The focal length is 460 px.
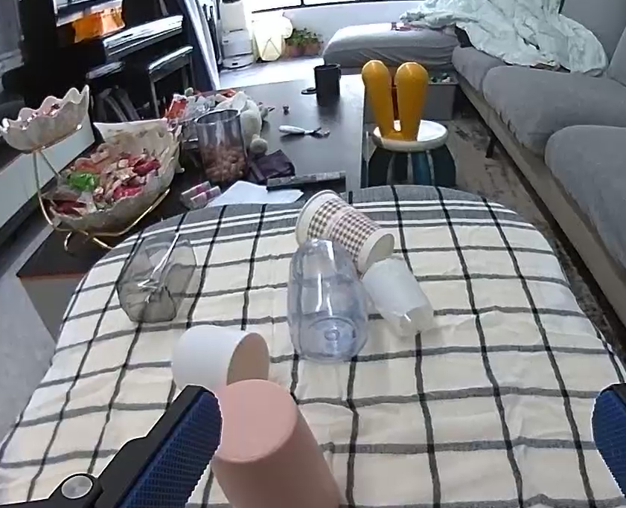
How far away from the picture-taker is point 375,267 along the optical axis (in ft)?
1.40

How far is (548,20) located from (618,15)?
38.7 centimetres

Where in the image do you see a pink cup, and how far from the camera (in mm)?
(274, 466), 219 mm

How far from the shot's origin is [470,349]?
38.5 cm

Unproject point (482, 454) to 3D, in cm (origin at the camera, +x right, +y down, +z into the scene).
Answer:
(11.9, 14.9, 29.7)

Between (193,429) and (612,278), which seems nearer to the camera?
(193,429)

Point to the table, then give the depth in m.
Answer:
(475,492), 0.272 m

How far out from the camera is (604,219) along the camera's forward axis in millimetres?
784

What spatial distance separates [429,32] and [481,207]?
2239 mm

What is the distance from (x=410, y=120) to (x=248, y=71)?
3177 mm

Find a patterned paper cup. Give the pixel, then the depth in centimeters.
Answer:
(345, 224), 48.1 centimeters

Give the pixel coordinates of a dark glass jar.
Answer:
(158, 280)

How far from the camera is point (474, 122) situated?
225.2 centimetres

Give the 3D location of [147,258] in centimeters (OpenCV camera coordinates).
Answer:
(-18.1, 0.4, 47.8)

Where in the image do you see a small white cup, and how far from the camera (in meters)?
(400, 295), 0.403 meters

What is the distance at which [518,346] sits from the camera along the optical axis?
0.38 meters

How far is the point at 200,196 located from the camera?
35.01 inches

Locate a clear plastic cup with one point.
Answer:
[326,299]

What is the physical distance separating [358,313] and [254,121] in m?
0.86

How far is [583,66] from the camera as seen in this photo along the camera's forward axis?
5.276 feet

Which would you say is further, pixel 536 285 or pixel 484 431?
pixel 536 285

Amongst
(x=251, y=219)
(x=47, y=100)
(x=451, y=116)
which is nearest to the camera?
(x=251, y=219)

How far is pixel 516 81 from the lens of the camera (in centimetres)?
141.4
